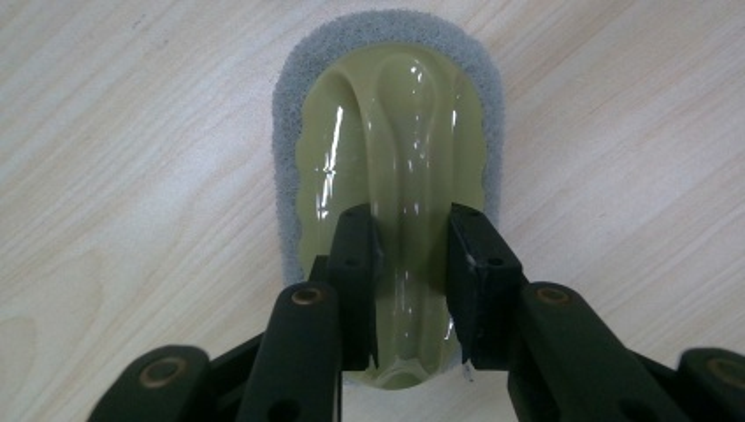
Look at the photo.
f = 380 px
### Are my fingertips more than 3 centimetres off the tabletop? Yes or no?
Yes

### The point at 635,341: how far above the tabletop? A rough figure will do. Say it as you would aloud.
Zero centimetres

